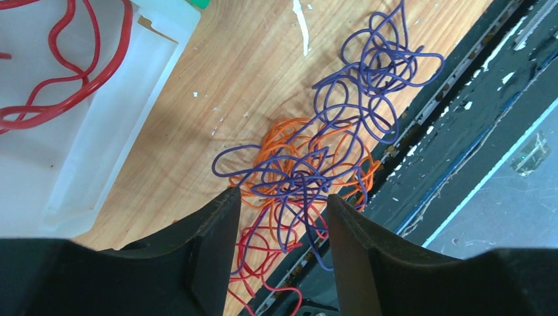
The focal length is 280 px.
the point at (443, 116) camera distance (m):
0.245
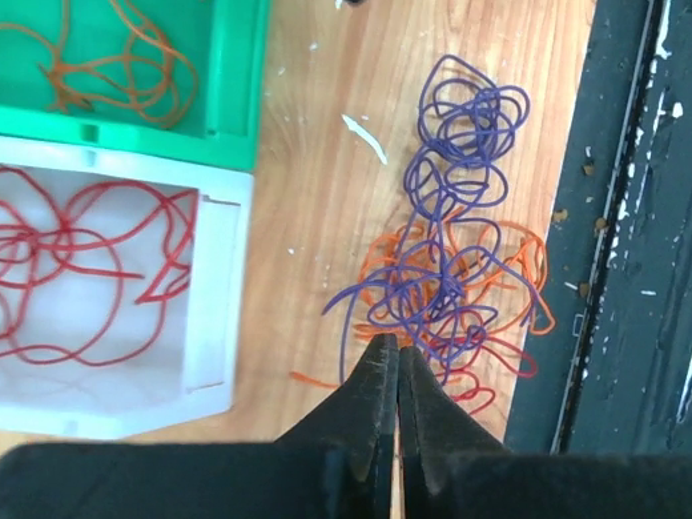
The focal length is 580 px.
the point at (143, 0) camera distance (m):
0.307
